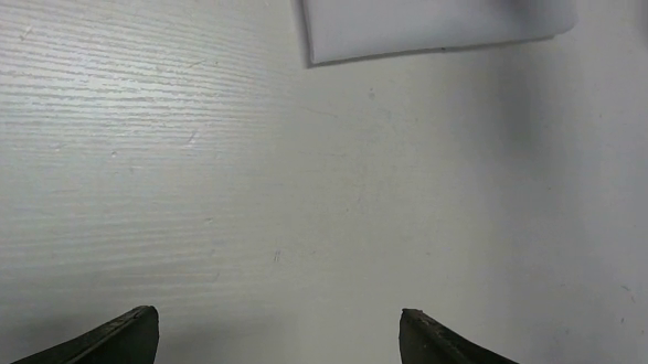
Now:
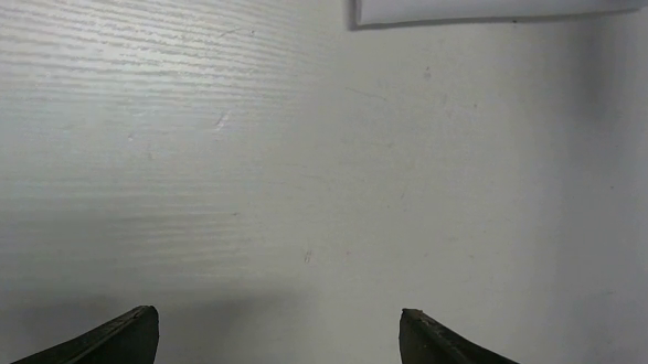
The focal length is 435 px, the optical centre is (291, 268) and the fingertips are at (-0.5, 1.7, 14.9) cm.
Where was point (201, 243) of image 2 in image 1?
[180, 246]
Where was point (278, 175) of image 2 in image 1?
[246, 184]
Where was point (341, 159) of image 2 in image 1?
[301, 168]
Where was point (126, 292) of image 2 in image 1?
[113, 299]
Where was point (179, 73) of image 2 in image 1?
[154, 98]
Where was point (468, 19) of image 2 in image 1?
[404, 50]
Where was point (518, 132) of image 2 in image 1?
[457, 142]
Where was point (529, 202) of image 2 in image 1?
[474, 202]
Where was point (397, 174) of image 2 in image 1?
[353, 181]
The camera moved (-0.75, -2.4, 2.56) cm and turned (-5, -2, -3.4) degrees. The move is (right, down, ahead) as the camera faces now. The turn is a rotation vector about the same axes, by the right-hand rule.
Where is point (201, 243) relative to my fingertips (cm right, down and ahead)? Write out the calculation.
In image 1: (180, 246)
Lens distortion: small
Corrected for the turn = (180, 246) rotated by (5, 2, 3.4) degrees = (198, 202)
Disparity in y = 202 - 243 = -41 px
Pixels from centre = 202 - 268 = -66 px
Depth = (focal length * move down - pixels from centre * move ahead) / disparity = (435 * (-2.4) - (-66) * 2.56) / (-41) = (-1044 - (-168.96)) / (-41) = -875.04 / (-41) = 21.3 cm
Right of the camera = (x - centre x) * depth / focal length = (201 - 291) * 21.3 / 435 = -4.4 cm
Down from the camera = (y - centre y) * depth / focal length = (243 - 268) * 21.3 / 435 = -1.2 cm
Offset = (right, down, depth) - fingertips = (-4.4, -1.2, 21.3) - (-0.5, 1.7, 14.9) = (-3.9, -2.9, 6.4) cm
Is that point where the fingertips would close? no
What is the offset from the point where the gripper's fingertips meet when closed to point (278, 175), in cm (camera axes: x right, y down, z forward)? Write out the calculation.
In image 1: (246, 184)
Lens distortion: small
Corrected for the turn = (246, 184) rotated by (5, 2, 3.4) degrees = (267, 142)
Disparity in y = 142 - 175 = -33 px
Pixels from centre = 142 - 268 = -126 px
Depth = (focal length * move down - pixels from centre * move ahead) / disparity = (435 * (-2.4) - (-126) * 2.56) / (-33) = (-1044 - (-322.56)) / (-33) = -721.44 / (-33) = 21.9 cm
Right of the camera = (x - centre x) * depth / focal length = (278 - 291) * 21.9 / 435 = -0.7 cm
Down from the camera = (y - centre y) * depth / focal length = (175 - 268) * 21.9 / 435 = -4.7 cm
Offset = (right, down, depth) - fingertips = (-0.7, -4.7, 21.9) - (-0.5, 1.7, 14.9) = (-0.2, -6.4, 7.0) cm
Is that point where the fingertips would close? no
